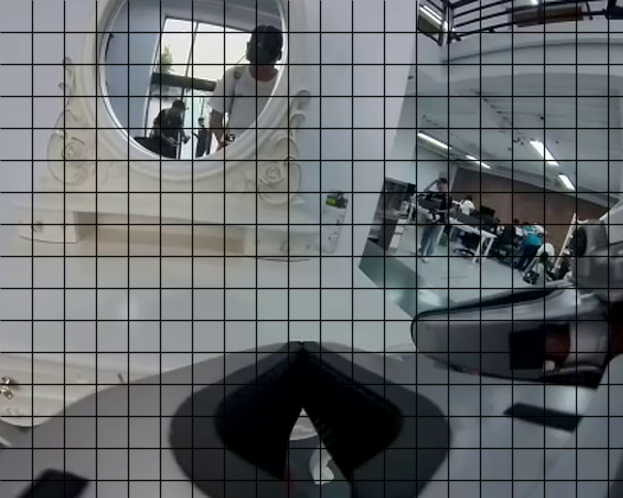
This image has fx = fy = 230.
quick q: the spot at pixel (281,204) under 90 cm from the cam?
Yes
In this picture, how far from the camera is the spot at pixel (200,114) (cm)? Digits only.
47.3
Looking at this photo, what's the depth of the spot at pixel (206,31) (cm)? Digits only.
38.9
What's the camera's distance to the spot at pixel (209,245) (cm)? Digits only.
52.1
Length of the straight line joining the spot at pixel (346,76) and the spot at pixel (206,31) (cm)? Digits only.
39.1
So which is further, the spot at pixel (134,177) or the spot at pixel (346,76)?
spot at pixel (346,76)
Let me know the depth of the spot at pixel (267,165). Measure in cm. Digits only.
53.6
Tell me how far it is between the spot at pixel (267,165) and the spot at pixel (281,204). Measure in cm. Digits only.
11.1
